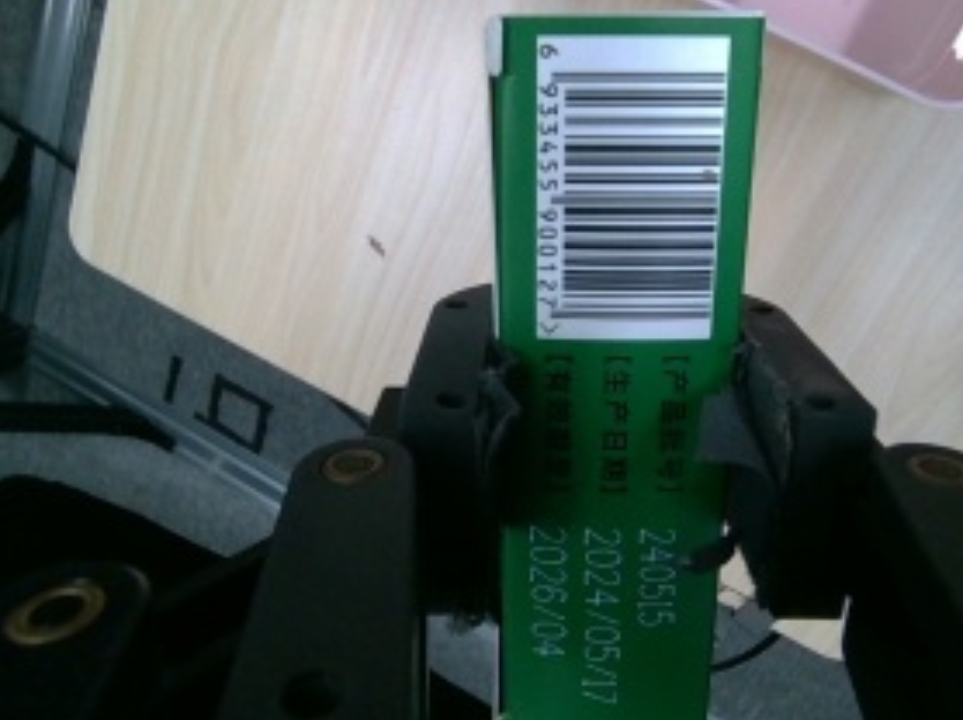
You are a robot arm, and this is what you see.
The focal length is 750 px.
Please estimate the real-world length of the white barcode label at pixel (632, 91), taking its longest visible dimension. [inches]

1.4 in.

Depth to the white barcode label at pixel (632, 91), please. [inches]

3.3 in.

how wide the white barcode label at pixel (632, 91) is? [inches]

0.8 in.

